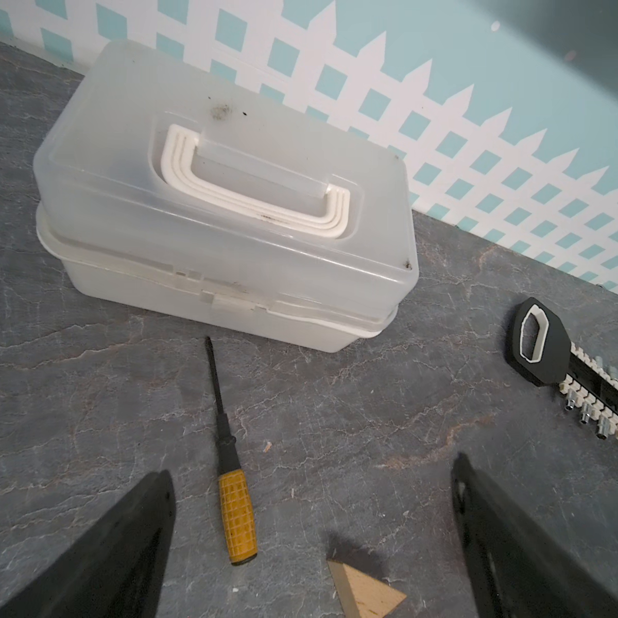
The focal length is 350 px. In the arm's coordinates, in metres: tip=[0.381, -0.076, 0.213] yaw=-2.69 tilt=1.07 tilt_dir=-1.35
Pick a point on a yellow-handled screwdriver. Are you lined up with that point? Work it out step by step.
Yellow-handled screwdriver: pixel (233, 509)
Where the gripper would land if lowered vertically: (202, 515)
Gap right in the image ≈ 0.019 m
Gap up in the image ≈ 0.004 m
Image right, in the arm's axes = (cos(yaw), sin(yaw)) = (cos(-2.69), sin(-2.69)) = (-0.900, -0.436)
Image up, in the arm's axes = (-sin(yaw), cos(yaw)) = (0.436, -0.900)
Move = gap right × image right + gap up × image up = 0.019 × (-0.900, -0.436) + 0.004 × (0.436, -0.900) = (-0.015, -0.012) m
Target = tip + move = (0.381, -0.076) + (-0.015, -0.012) = (0.366, -0.088) m
Length of the move = √((-0.015)² + (-0.012)²) = 0.019 m
Lined up (within 0.02 m)? 0.019 < 0.02, so yes
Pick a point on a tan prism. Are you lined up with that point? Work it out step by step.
Tan prism: pixel (364, 591)
Where the gripper would land if lowered vertically: (202, 515)
Gap right in the image ≈ 0.117 m
Gap up in the image ≈ -0.043 m
Image right, in the arm's axes = (cos(yaw), sin(yaw)) = (cos(-2.69), sin(-2.69)) = (-0.900, -0.436)
Image up, in the arm's axes = (-sin(yaw), cos(yaw)) = (0.436, -0.900)
Move = gap right × image right + gap up × image up = 0.117 × (-0.900, -0.436) + (-0.043) × (0.436, -0.900) = (-0.124, -0.012) m
Target = tip + move = (0.381, -0.076) + (-0.124, -0.012) = (0.257, -0.088) m
Length of the move = √((-0.124)² + (-0.012)²) = 0.125 m
Lined up (within 0.02 m)? 0.125 ≥ 0.02, so no
